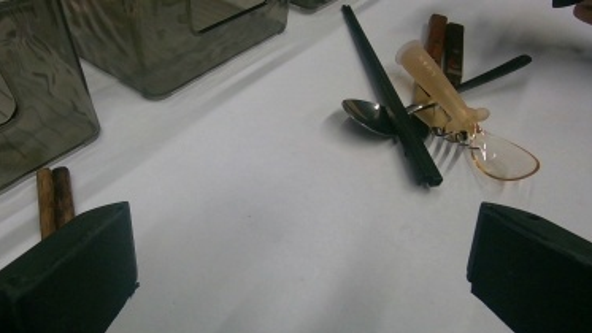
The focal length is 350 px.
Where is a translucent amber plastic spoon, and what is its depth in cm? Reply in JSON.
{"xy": [503, 160], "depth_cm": 21.7}
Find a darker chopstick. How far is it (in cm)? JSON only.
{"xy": [424, 170], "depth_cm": 19.5}
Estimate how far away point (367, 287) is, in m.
0.152
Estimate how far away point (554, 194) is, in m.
0.202
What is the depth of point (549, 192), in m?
0.203
